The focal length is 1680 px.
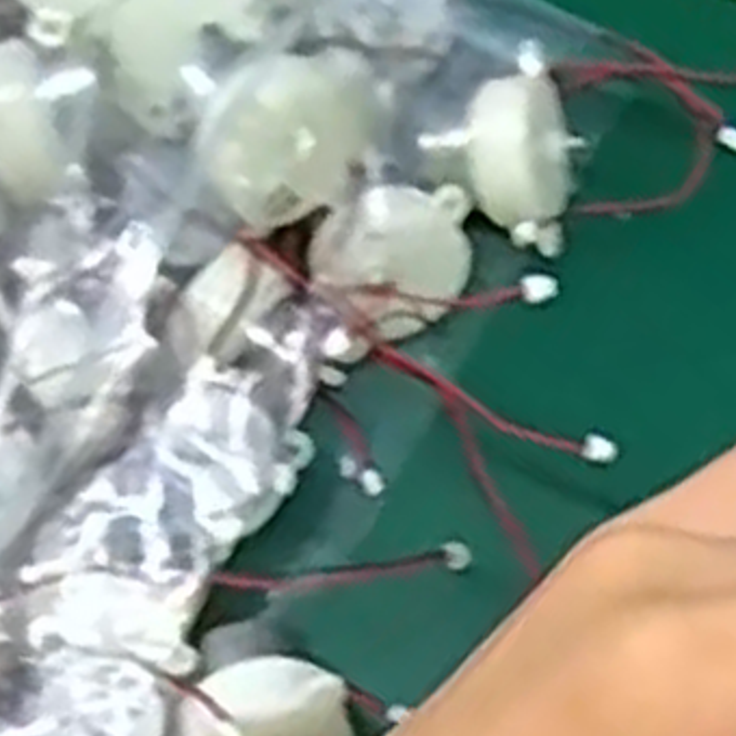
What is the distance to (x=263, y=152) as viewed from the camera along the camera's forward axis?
31.8 centimetres

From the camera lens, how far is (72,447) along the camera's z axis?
308 mm

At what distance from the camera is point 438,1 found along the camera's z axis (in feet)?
1.24

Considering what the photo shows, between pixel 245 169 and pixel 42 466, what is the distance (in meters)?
0.07

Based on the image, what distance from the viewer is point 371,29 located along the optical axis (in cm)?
37.4

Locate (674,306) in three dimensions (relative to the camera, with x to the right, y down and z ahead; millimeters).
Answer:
(67, -14, 369)

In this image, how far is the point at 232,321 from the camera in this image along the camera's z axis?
13.45 inches

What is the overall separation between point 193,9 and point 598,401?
11.5 cm

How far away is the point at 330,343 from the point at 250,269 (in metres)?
0.04

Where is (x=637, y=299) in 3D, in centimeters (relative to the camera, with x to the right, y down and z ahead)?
(6.0, -1.5, 37.1)

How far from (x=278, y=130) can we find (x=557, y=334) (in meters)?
0.09

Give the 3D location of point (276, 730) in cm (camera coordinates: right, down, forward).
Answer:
(-1.7, 6.6, 30.4)

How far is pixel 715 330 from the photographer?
0.37 meters

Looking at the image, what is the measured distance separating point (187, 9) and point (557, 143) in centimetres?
8.5

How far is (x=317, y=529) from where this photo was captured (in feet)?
1.15

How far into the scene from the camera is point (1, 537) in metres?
0.31

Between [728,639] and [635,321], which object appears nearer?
[728,639]

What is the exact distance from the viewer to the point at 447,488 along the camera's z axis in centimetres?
35.6

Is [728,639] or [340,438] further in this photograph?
[340,438]
